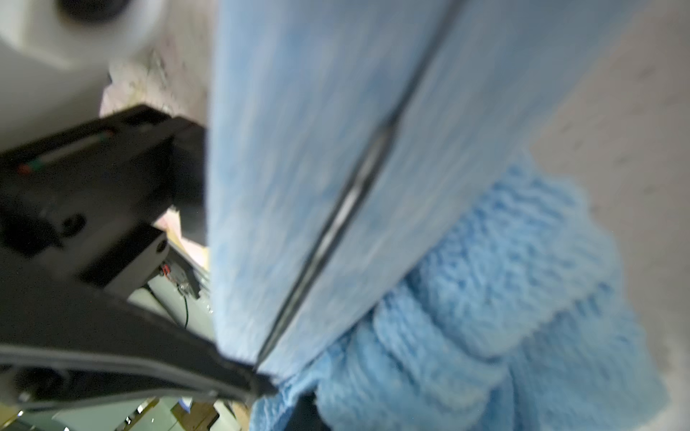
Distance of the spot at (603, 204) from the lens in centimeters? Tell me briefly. Somewhere near 6.1 cm.
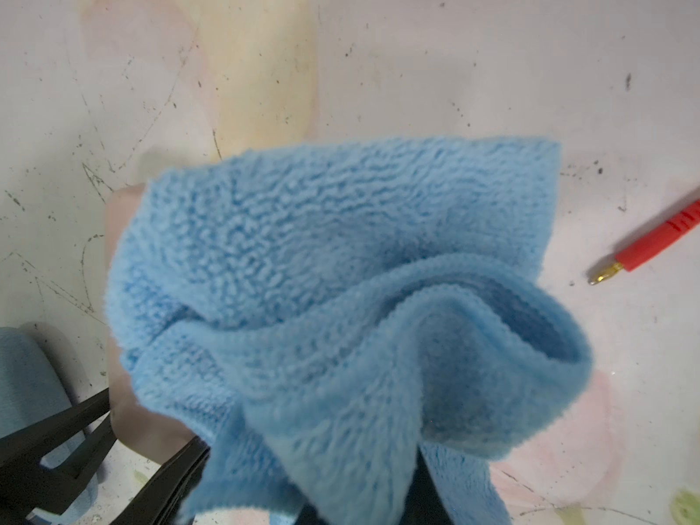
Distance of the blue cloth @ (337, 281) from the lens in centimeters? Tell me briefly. Somewhere near 6.4 cm.
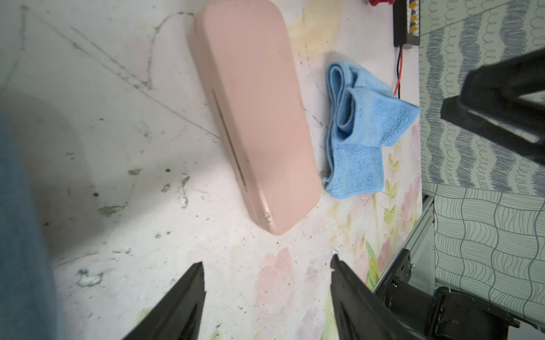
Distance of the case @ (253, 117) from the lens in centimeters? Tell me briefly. Somewhere near 13.6 cm.
